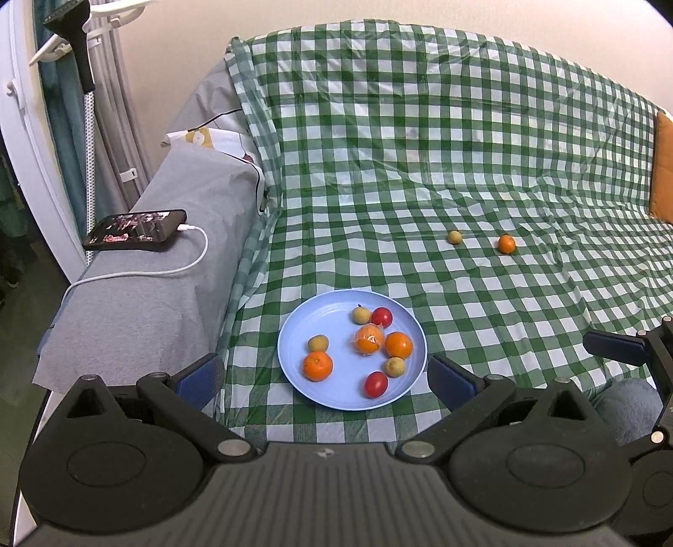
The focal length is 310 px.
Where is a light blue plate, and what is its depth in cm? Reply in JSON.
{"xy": [323, 314], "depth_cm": 46.3}
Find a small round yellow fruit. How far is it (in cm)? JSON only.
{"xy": [319, 342], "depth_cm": 40.8}
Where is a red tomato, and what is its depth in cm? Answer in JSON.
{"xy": [377, 381], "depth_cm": 35.9}
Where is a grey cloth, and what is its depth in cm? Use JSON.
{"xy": [122, 329], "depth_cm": 26.8}
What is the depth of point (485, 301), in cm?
48.1
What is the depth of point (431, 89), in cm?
62.5
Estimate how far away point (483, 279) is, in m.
0.519
